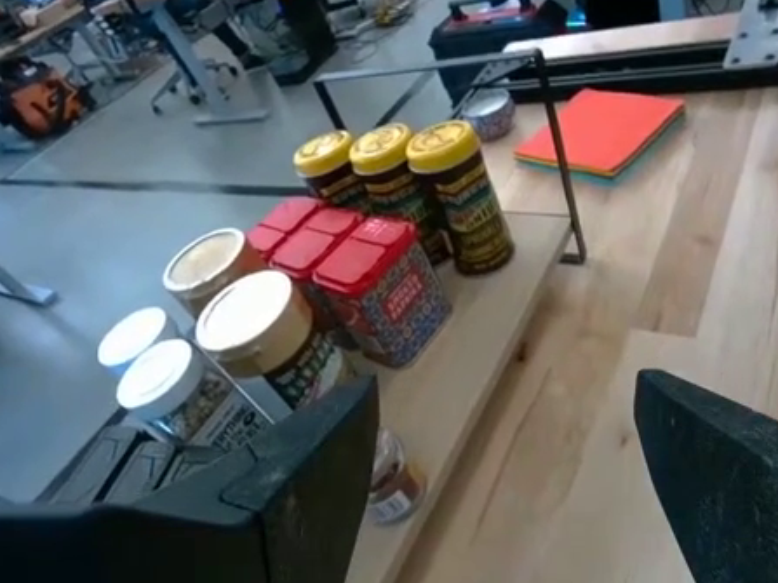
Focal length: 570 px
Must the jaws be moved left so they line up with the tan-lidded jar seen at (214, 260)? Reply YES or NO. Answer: YES
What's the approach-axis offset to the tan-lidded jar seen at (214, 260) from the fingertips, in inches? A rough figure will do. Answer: 10
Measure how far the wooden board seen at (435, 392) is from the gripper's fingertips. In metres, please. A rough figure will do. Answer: 0.26
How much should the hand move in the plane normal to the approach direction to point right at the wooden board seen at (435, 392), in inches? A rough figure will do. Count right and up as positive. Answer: -1, -5
